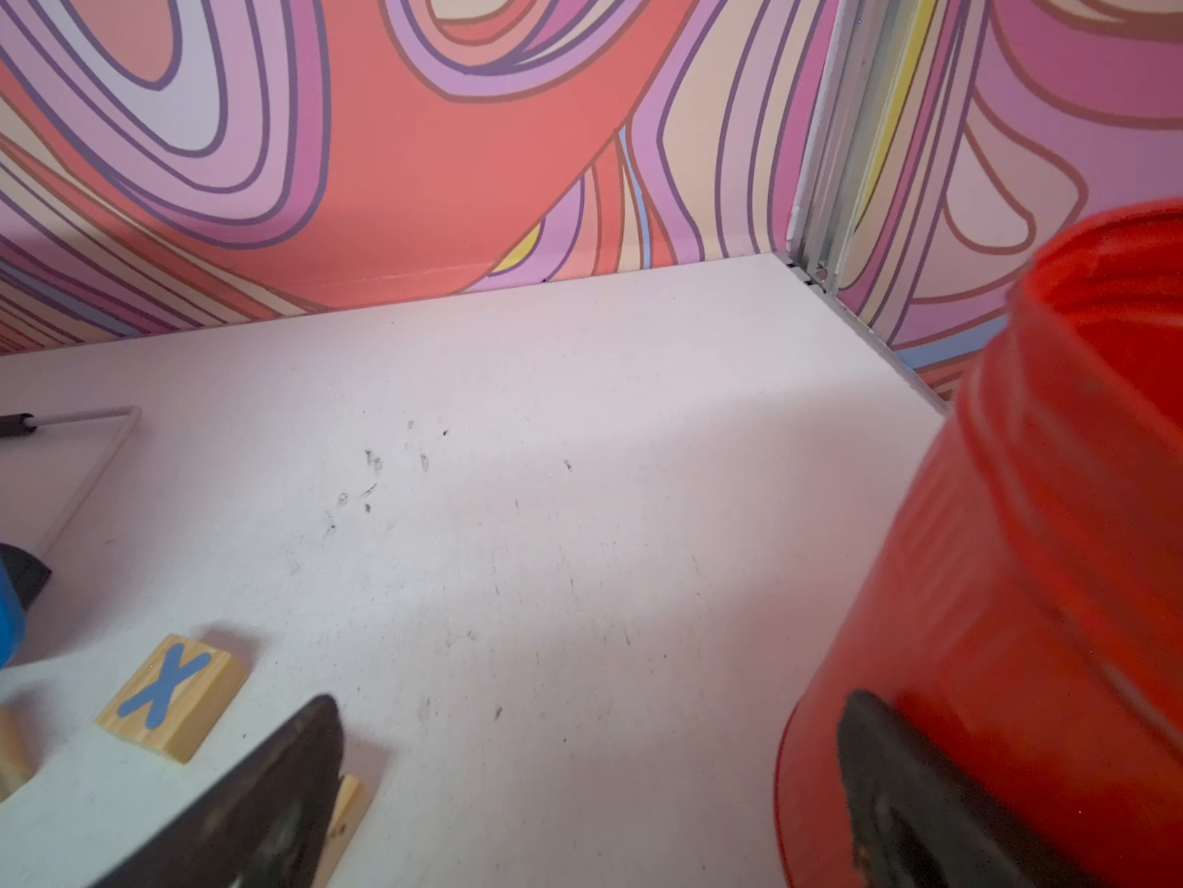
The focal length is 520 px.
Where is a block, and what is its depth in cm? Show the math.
Position in the image: (174, 698)
Opposite edges: (137, 671), (213, 724)
Apparent span = √((213 − 137)² + (724 − 671)²) = 93 px
Real span ≈ 3.1 cm
Depth = focal length × real span ÷ apparent span = 520 × 3.1 ÷ 93 = 17.3 cm
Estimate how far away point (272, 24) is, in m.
0.30
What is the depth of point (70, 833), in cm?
15.7
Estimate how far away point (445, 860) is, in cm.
15.2
